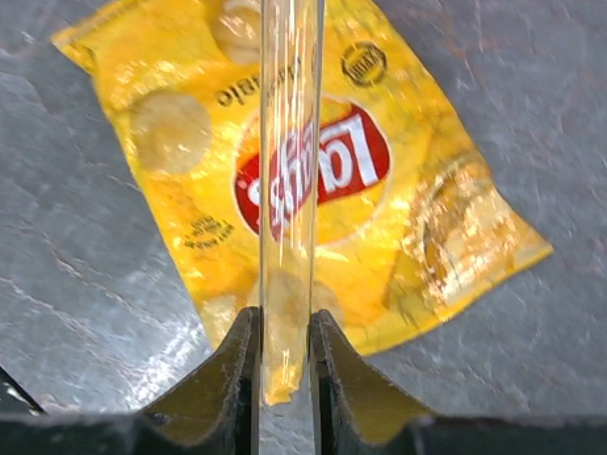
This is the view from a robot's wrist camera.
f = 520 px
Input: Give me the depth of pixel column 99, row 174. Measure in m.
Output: 0.296 meters.
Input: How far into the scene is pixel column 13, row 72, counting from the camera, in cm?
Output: 31.7 centimeters.
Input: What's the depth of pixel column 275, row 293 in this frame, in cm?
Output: 15.1 centimeters.
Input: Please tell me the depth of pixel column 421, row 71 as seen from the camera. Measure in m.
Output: 0.283 meters.
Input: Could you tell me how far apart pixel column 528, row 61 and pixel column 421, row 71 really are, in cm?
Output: 6.4 centimeters.
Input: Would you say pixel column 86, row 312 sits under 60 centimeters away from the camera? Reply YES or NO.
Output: YES.
